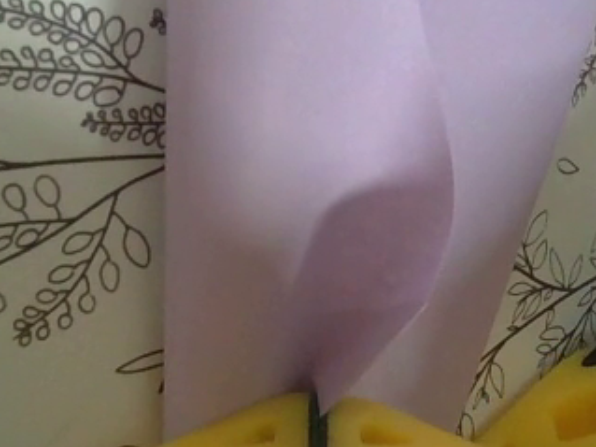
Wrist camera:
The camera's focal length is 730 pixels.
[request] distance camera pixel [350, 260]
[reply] 8.4 centimetres
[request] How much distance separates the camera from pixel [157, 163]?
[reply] 7.9 centimetres
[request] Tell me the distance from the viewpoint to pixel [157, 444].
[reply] 8.7 centimetres
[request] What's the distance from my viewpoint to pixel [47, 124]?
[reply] 7.2 centimetres
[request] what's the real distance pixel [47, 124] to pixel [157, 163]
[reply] 1.3 centimetres
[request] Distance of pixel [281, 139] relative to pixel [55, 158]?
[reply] 2.3 centimetres
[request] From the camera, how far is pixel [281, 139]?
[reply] 7.6 centimetres
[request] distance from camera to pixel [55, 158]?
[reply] 7.3 centimetres
